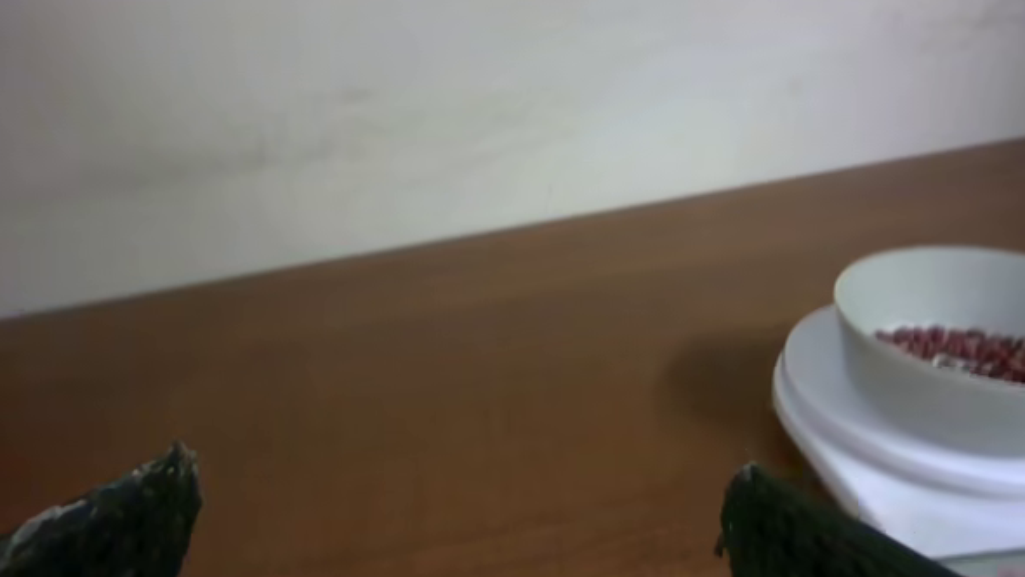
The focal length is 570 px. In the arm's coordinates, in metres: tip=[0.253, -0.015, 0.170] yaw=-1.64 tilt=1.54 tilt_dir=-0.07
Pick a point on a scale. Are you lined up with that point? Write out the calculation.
Scale: pixel (939, 496)
Going straight down, the gripper lands: below the image
Gap right in the image: about 0.184 m
Gap up in the image: about 0.107 m
Image right, in the arm's axes = (cos(yaw), sin(yaw)) = (cos(-1.64), sin(-1.64)) = (-0.069, -0.998)
Image up, in the arm's axes = (-sin(yaw), cos(yaw)) = (0.998, -0.069)
Move = gap right * image right + gap up * image up = 0.184 * (-0.069, -0.998) + 0.107 * (0.998, -0.069) = (0.094, -0.191) m
Target = tip + move = (0.253, -0.015) + (0.094, -0.191) = (0.347, -0.206) m
Distance to move = sqrt(0.094^2 + (-0.191)^2) = 0.213 m
Lined up (within 0.02 m)? 0.213 >= 0.02, so no
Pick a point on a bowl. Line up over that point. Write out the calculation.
Bowl: pixel (923, 287)
Going straight down, the gripper lands: below the image
Gap right in the image: about 0.241 m
Gap up in the image: about 0.211 m
Image right, in the arm's axes = (cos(yaw), sin(yaw)) = (cos(-1.64), sin(-1.64)) = (-0.069, -0.998)
Image up, in the arm's axes = (-sin(yaw), cos(yaw)) = (0.998, -0.069)
Move = gap right * image right + gap up * image up = 0.241 * (-0.069, -0.998) + 0.211 * (0.998, -0.069) = (0.194, -0.255) m
Target = tip + move = (0.253, -0.015) + (0.194, -0.255) = (0.447, -0.270) m
Distance to move = sqrt(0.194^2 + (-0.255)^2) = 0.320 m
Lined up already (within 0.02 m)? 0.320 >= 0.02, so no
